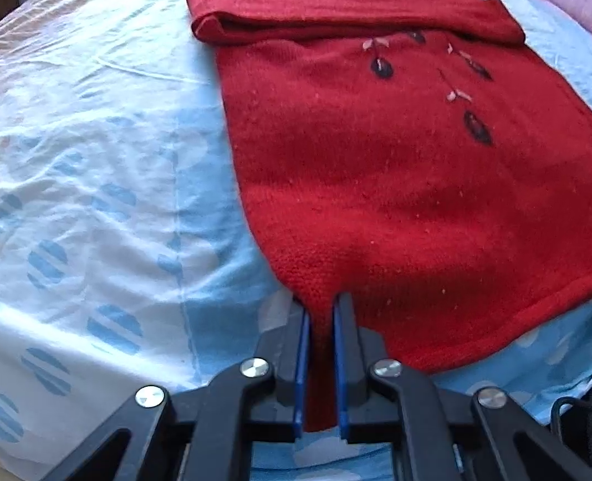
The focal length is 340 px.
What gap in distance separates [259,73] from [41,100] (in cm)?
20.7

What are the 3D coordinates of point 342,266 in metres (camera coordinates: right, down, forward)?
(0.019, 0.011, 0.140)

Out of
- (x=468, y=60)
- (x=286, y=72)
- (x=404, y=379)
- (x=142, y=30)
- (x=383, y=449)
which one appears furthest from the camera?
(x=142, y=30)

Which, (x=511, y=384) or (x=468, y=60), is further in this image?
(x=468, y=60)

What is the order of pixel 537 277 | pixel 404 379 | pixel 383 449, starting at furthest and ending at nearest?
pixel 537 277 → pixel 383 449 → pixel 404 379

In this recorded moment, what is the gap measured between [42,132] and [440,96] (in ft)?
1.003

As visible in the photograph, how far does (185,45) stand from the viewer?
0.262m

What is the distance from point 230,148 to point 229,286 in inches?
3.13

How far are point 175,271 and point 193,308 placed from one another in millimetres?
21

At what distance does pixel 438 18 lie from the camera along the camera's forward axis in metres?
0.265

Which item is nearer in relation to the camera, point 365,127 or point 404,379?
point 404,379

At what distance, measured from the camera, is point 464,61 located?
0.808 feet

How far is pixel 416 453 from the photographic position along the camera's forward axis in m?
0.051

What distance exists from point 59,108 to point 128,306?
191 millimetres

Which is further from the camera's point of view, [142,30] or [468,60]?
[142,30]

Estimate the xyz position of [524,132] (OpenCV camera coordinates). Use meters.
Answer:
(0.175, -0.081, 0.208)

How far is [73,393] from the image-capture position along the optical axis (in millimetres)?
122

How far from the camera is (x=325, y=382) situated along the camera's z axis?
0.107 meters

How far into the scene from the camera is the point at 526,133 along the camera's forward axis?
20.8 cm

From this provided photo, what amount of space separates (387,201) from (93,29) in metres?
0.418

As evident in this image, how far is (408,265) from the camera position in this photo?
0.489 ft

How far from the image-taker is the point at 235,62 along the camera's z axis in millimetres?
225

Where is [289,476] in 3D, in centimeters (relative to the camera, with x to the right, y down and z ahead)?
(-0.5, 11.0, 13.0)
